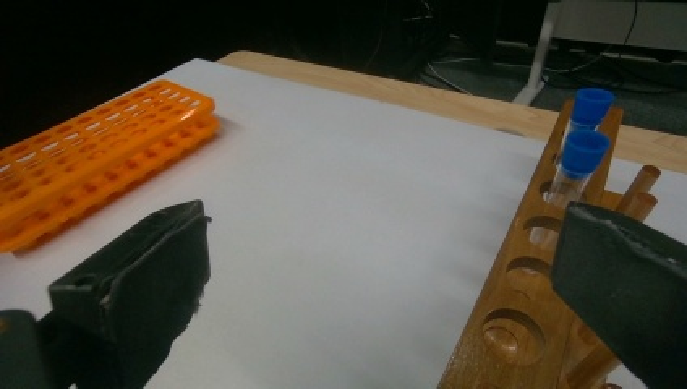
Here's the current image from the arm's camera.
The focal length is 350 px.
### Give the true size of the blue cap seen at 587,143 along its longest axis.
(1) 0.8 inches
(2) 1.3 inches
1

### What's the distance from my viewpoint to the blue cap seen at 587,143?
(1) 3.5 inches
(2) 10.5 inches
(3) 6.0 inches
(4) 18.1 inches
3

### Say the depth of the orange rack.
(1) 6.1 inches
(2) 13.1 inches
2

